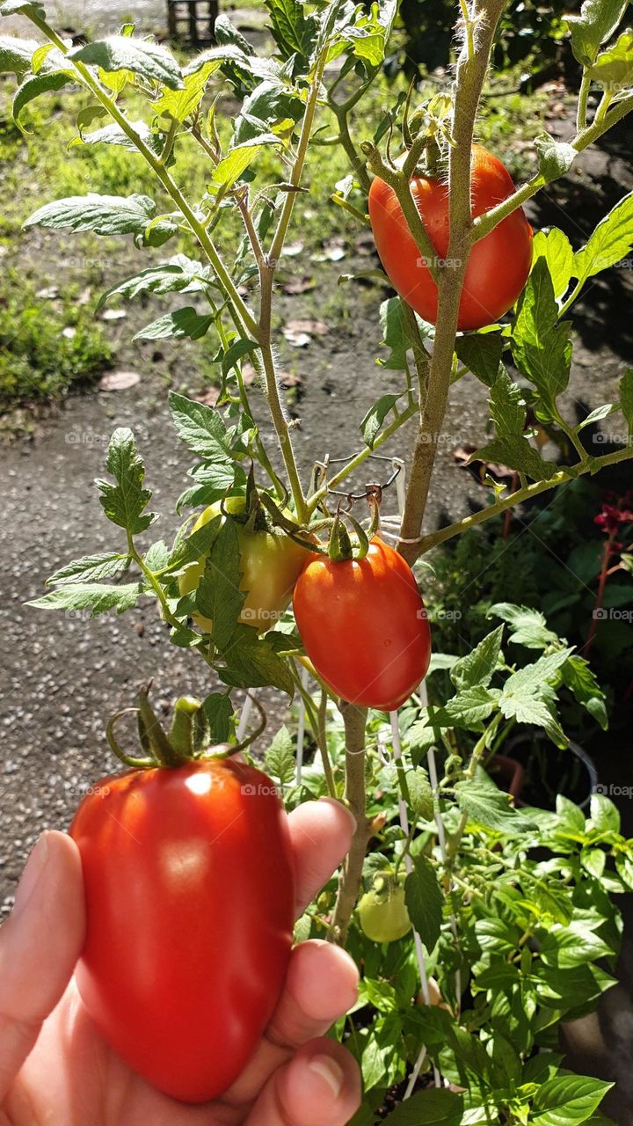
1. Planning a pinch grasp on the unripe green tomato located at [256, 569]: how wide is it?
about 45 mm
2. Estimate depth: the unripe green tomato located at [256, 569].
about 507 mm
